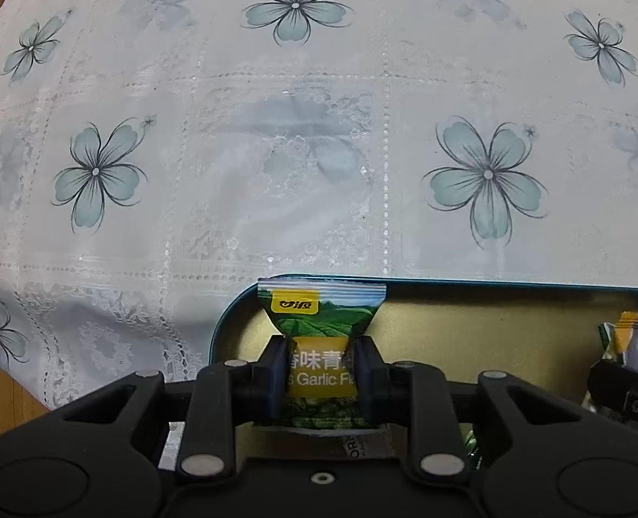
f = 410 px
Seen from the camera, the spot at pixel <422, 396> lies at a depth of 9 centimeters.
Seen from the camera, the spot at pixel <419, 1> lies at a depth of 25 centimeters.
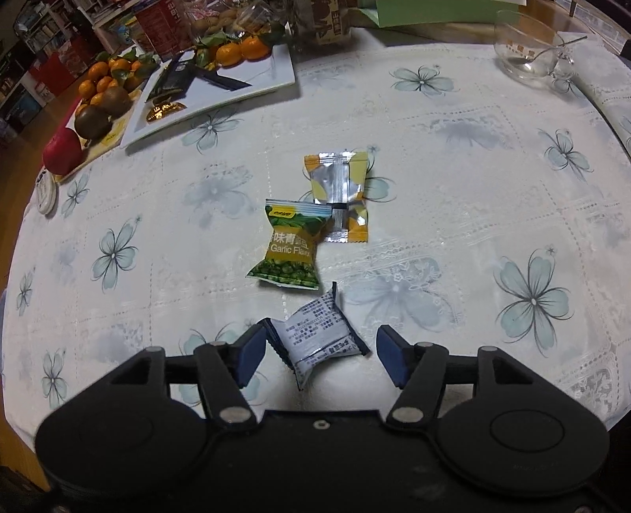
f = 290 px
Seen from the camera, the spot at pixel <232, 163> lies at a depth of 27 centimeters.
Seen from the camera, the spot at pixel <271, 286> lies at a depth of 22 centimeters.
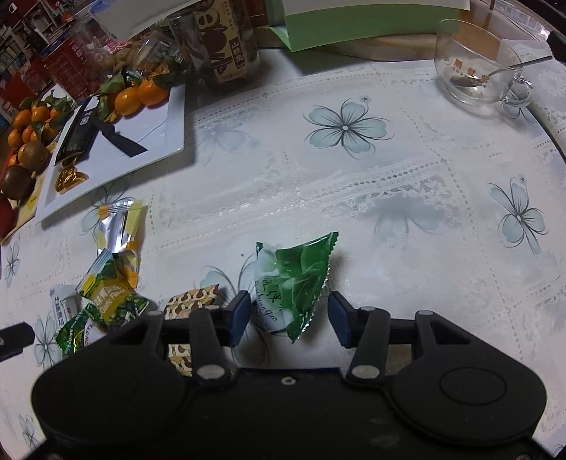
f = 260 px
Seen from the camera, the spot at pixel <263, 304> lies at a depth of 15 centimeters.
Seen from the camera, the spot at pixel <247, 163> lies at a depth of 22 centimeters.
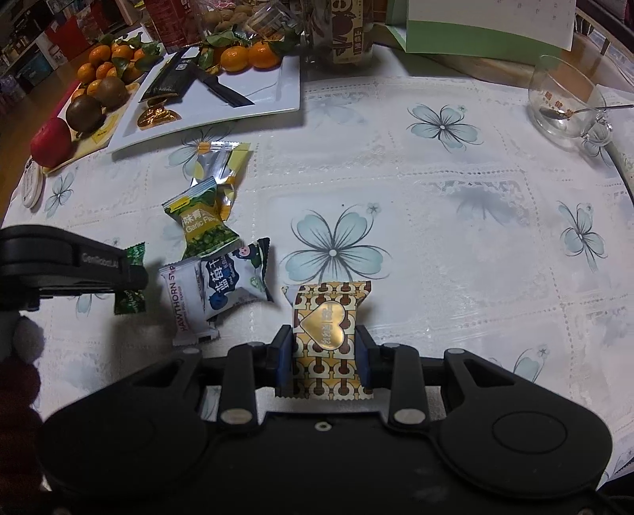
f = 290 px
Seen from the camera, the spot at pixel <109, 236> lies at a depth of 25 centimeters.
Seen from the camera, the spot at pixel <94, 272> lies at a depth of 11 centimeters.
